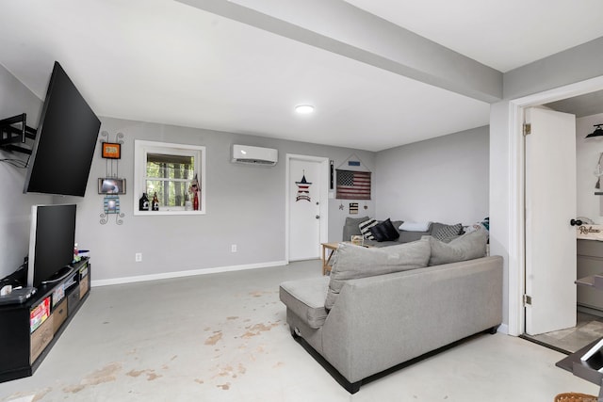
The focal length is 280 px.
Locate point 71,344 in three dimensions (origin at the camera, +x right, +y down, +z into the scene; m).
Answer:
(-1.85, 1.15, 2.28)

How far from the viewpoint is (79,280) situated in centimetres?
311

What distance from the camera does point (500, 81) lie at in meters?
2.52

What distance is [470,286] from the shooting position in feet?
7.22

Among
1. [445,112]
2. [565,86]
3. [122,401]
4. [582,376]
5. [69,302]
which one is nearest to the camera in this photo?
[582,376]

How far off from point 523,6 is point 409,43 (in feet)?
2.09

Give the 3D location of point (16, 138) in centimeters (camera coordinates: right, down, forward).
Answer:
(-234, -51, 233)

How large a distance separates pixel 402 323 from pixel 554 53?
235cm

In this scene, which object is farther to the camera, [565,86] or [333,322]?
[565,86]

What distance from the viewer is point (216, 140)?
456 centimetres

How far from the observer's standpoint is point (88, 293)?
11.3 ft

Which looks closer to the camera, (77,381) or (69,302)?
(77,381)

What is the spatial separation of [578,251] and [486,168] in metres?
1.60

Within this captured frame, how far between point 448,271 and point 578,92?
166 cm

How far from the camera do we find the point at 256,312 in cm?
293

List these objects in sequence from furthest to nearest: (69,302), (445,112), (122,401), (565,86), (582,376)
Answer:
(445,112)
(69,302)
(565,86)
(122,401)
(582,376)

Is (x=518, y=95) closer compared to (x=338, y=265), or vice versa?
(x=338, y=265)

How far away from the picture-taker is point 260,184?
495 centimetres

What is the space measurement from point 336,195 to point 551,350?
3999mm

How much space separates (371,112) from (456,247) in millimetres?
2079

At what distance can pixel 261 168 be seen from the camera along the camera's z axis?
16.3 ft

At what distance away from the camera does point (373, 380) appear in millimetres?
1812

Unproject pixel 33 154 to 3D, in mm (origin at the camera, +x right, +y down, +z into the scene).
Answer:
(-1888, -325, 2002)
